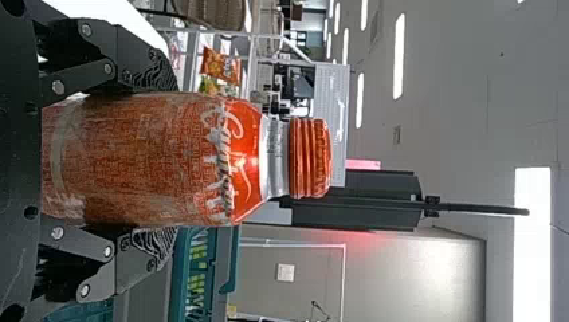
1. depth from camera for the point at (x=401, y=148)
1. 288 cm 2. 415 cm
2
2. Depth estimate for the point at (x=541, y=32), please.
1. 192 cm 2. 117 cm
1
3. What depth does the camera see the point at (x=482, y=62) at?
1. 122 cm 2. 251 cm 3. 29 cm 4. 59 cm
2
